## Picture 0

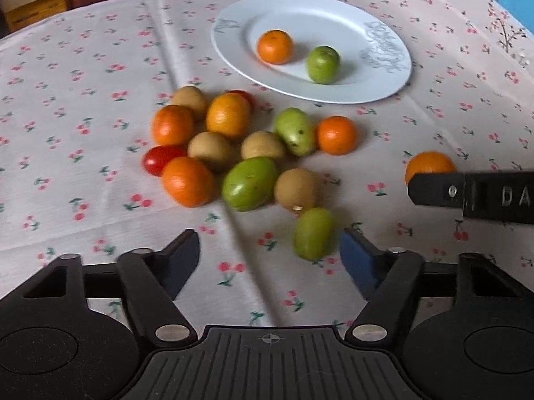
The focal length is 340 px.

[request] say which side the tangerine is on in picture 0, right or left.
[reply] left
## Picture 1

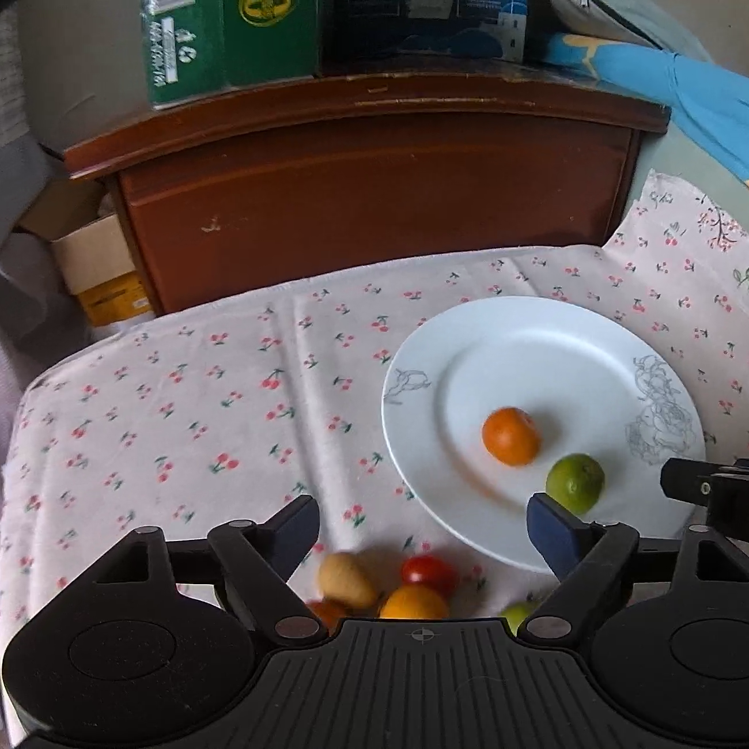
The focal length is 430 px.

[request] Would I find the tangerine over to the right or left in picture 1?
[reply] right
